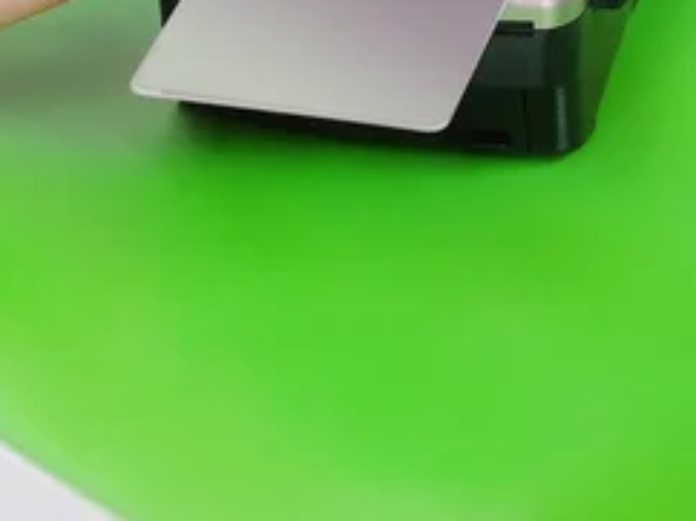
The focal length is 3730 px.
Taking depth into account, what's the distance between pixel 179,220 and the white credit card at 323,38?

4.3 cm

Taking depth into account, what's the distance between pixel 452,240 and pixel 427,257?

0.8 cm

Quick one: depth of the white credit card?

61.4 cm

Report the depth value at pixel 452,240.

59.1 cm

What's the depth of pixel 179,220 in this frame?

59.4 cm

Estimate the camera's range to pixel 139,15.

67.3 cm

